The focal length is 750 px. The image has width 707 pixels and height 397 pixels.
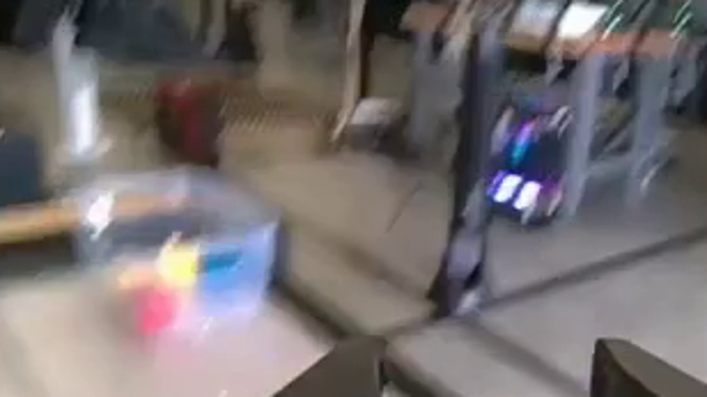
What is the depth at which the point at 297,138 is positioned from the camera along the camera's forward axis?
4.717 m

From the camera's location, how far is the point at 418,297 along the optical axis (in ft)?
8.756

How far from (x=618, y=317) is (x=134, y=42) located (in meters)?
2.308

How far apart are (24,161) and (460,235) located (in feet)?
4.799

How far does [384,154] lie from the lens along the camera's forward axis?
4.457 m

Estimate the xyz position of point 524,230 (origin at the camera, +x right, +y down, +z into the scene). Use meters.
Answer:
(0.780, 0.147, 3.307)

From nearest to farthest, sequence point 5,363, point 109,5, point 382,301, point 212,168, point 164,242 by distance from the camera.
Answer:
point 109,5
point 5,363
point 164,242
point 382,301
point 212,168

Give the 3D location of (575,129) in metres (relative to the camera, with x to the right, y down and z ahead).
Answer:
(0.998, -0.306, 3.282)

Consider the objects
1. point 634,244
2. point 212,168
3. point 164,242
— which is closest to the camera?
point 164,242

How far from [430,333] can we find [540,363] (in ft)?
1.226

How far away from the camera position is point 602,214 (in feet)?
11.586

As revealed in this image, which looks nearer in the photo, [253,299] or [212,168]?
[253,299]

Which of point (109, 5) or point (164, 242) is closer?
point (109, 5)

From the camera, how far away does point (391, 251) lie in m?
3.068

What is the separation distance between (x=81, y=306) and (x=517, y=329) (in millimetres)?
1939

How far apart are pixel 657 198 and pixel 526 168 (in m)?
0.914

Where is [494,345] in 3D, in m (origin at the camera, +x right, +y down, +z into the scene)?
(0.460, 0.475, 2.341)

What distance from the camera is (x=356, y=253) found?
3060mm

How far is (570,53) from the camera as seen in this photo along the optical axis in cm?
333.6

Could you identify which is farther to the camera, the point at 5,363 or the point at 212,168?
the point at 212,168

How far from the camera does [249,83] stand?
5.075 m

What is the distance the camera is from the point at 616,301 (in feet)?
8.637

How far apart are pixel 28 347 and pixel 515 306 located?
2.169 metres
